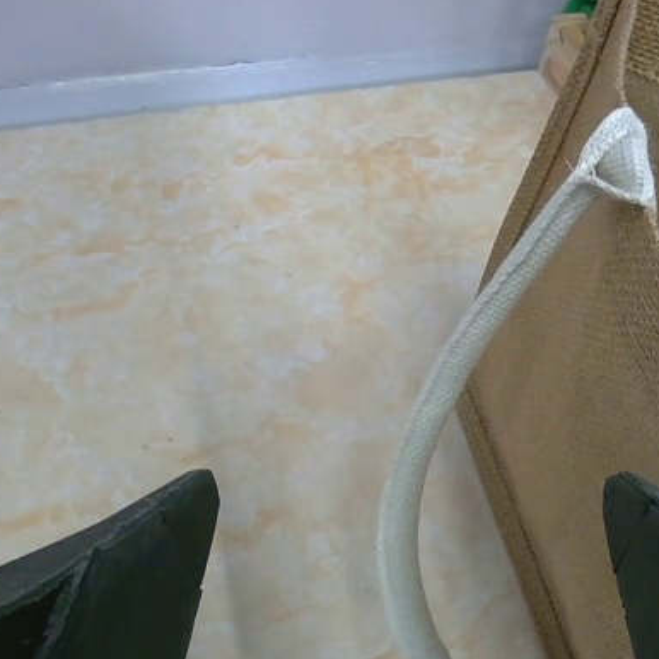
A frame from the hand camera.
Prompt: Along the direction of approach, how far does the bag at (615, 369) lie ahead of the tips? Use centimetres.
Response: It's 4.5cm.

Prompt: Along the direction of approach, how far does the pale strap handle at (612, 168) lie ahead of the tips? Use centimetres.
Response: It's 7.3cm.

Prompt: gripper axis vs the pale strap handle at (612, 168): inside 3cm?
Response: No

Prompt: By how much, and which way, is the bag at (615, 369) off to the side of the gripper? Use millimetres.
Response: Maybe 56mm right.

